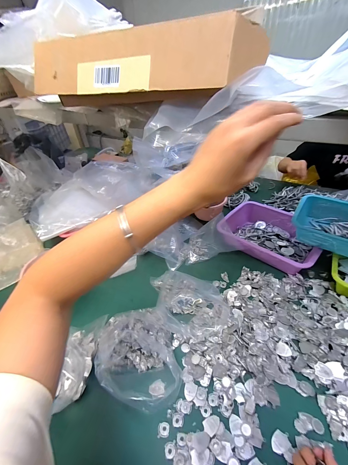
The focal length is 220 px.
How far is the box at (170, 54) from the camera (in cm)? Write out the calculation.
Opposite edges: (33, 83), (268, 43)
Actual span ~ 36.6 cm
Apparent span = sqrt((268 - 33)**2 + (83 - 43)**2) = 238 px
Depth = focal length * actual span / apparent span = 220 * 36.6 / 238 = 33.8 cm
